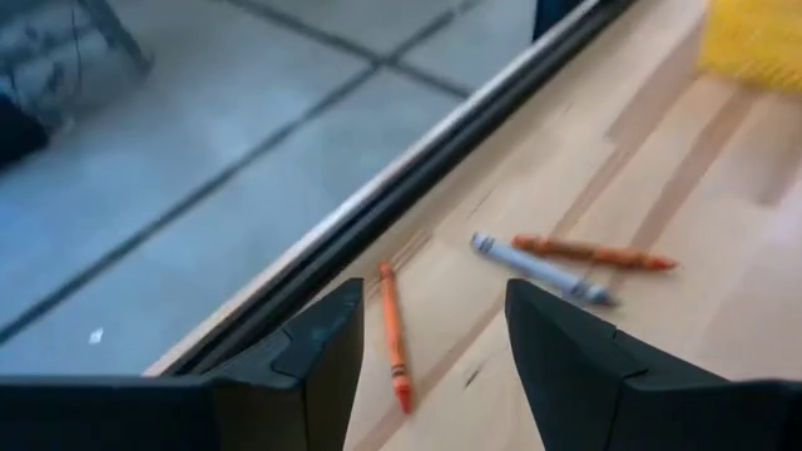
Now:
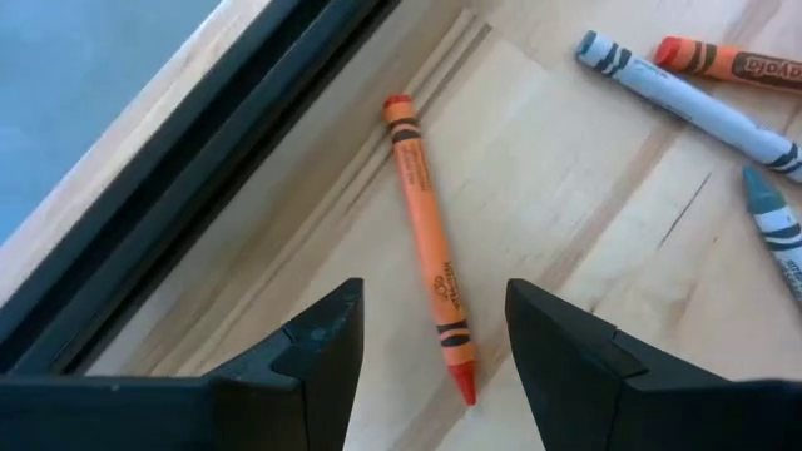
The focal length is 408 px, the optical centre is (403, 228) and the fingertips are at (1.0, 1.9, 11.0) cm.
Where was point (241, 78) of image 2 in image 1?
[318, 251]
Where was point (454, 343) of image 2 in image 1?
[399, 374]
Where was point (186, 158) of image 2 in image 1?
[288, 280]
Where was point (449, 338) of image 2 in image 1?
[397, 372]
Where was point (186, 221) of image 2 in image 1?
[281, 309]
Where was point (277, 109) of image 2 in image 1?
[331, 264]
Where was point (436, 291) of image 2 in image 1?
[392, 348]
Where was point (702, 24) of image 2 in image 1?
[540, 228]
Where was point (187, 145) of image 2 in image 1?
[290, 275]
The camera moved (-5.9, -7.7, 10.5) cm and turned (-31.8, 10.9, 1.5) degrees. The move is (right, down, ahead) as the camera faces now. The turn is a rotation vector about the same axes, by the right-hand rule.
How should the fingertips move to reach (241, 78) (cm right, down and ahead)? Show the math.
Match in image 1: (318, 251)
Lens distortion: small
Corrected for the turn = (318, 251) rotated by (31.8, -10.9, -1.5) degrees = (209, 2)
Parallax in y = 2 - 78 = -76 px
Pixels from centre = 2 - 228 = -226 px
Depth = (focal length · move down - pixels from centre · move ahead) / parallax = (408 · (-7.7) - (-226) · 10.5) / (-76) = (-3141.6 - (-2373)) / (-76) = -768.6 / (-76) = 10.1 cm
Right of the camera = (x - centre x) · depth / focal length = (241 - 403) · 10.1 / 408 = -4.0 cm
Down from the camera = (y - centre y) · depth / focal length = (78 - 228) · 10.1 / 408 = -3.7 cm
From the fingertips = (right, down, depth) - fingertips = (-4.0, -3.7, 10.1) - (1.0, 1.9, 11.0) = (-5.0, -5.6, -0.9) cm
Would closing now pinch that exact spot? no
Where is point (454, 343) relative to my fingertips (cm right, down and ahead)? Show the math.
Match in image 1: (399, 374)
Lens distortion: small
Corrected for the turn = (399, 374) rotated by (31.8, -10.9, -1.5) degrees = (321, 141)
Parallax in y = 141 - 343 = -202 px
Pixels from centre = 141 - 228 = -87 px
Depth = (focal length · move down - pixels from centre · move ahead) / parallax = (408 · (-7.7) - (-87) · 10.5) / (-202) = (-3141.6 - (-913.5)) / (-202) = -2228.1 / (-202) = 11.0 cm
Right of the camera = (x - centre x) · depth / focal length = (454 - 403) · 11.0 / 408 = 1.4 cm
Down from the camera = (y - centre y) · depth / focal length = (343 - 228) · 11.0 / 408 = 3.1 cm
From the fingertips = (right, down, depth) - fingertips = (1.4, 3.1, 11.0) - (1.0, 1.9, 11.0) = (0.4, 1.2, 0.0) cm
Would closing now pinch that exact spot? maybe
